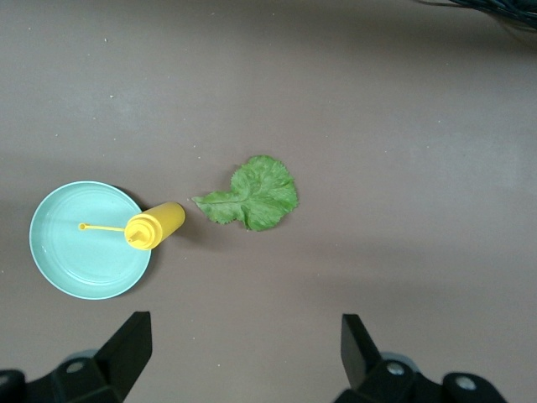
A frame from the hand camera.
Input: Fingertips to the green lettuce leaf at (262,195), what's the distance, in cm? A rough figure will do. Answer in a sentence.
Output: The green lettuce leaf at (262,195) lies roughly 39 cm from the fingertips.
